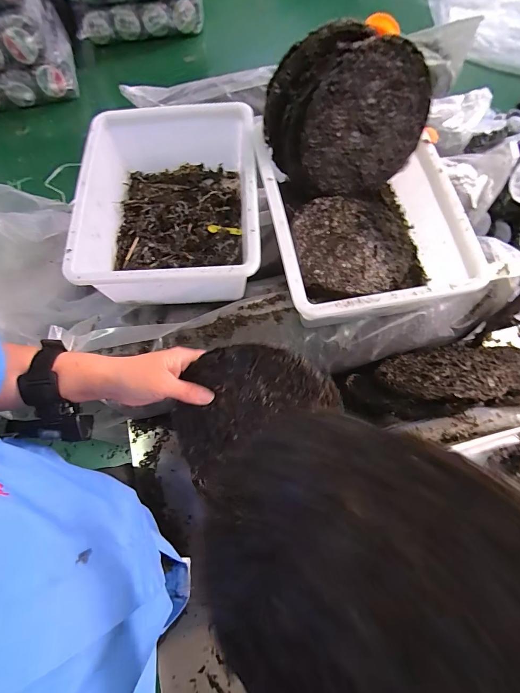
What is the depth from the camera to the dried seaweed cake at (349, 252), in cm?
55.3
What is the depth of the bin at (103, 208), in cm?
55.6
